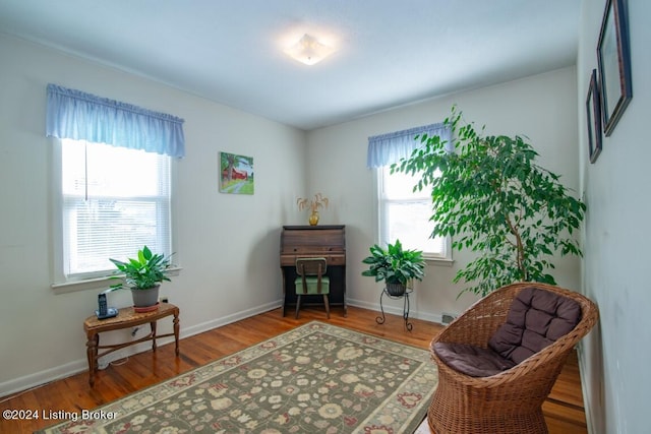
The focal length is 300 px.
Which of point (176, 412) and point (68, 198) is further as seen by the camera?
point (68, 198)

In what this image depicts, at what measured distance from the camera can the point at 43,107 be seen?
7.86 ft

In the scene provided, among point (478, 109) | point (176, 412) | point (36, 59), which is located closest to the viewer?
point (176, 412)

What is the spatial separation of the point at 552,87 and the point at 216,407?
13.1 ft

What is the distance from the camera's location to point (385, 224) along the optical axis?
4043 mm

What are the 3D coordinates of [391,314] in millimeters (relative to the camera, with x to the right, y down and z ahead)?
(862, 1283, 3918)

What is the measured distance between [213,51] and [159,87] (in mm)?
964

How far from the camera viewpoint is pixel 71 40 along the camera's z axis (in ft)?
7.69

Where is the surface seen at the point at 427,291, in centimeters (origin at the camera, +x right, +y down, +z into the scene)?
(125, 91, 365)

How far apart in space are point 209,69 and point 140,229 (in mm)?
1697

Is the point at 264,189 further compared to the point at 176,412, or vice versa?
the point at 264,189

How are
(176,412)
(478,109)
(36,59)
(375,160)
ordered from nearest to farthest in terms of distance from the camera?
(176,412) < (36,59) < (478,109) < (375,160)

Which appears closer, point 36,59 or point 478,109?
point 36,59

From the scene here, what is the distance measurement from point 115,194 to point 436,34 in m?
3.13

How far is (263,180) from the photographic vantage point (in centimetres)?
416

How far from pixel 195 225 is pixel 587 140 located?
11.5 ft

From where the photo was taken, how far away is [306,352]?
2.78m

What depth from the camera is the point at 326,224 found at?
459 centimetres

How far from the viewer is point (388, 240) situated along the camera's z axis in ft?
13.1

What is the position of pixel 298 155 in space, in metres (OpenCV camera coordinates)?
(-0.43, -0.98, 4.71)

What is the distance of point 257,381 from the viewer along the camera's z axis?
2.29 m

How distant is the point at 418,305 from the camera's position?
3717mm

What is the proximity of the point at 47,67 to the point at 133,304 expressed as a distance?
2.09 m
